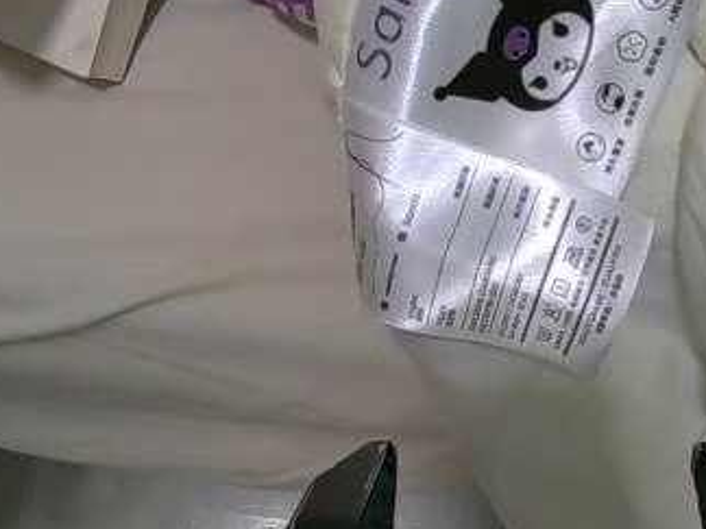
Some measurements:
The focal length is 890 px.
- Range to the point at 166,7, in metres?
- Approx. 0.355 m
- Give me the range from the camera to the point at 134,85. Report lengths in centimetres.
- Approx. 35.0 cm
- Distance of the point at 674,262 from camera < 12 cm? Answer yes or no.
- No
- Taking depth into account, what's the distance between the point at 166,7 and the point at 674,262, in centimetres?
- Approx. 22.1 cm
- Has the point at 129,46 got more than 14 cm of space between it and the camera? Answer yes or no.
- Yes
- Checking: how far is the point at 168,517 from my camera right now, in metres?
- Approx. 0.700 m
